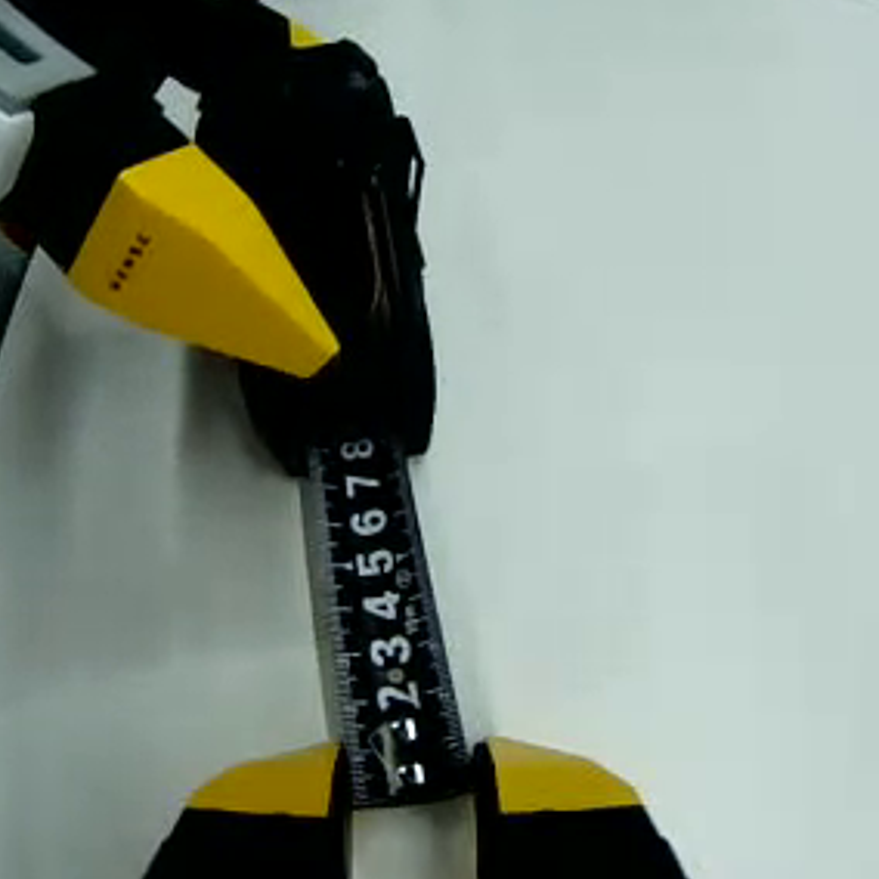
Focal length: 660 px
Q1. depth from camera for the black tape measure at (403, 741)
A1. Approx. 110 millimetres.

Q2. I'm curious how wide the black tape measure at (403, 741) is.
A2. Approx. 23 millimetres.

